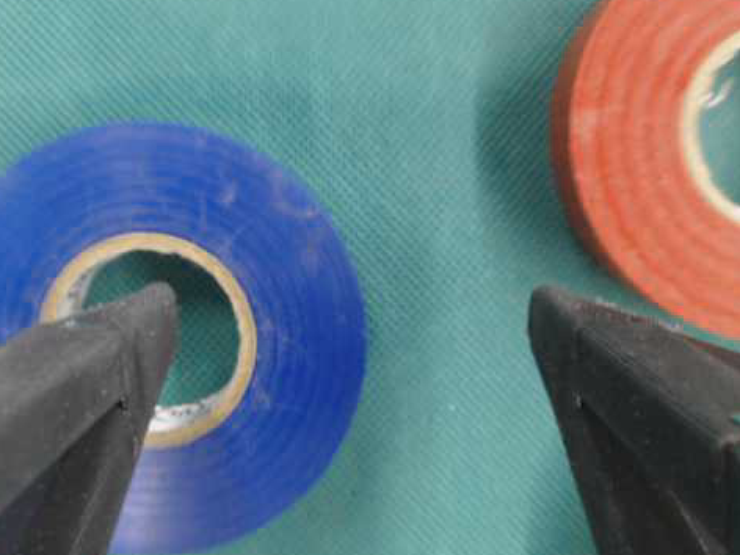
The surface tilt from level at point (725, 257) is 2°.
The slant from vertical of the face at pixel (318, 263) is 89°.
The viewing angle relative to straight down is 5°.
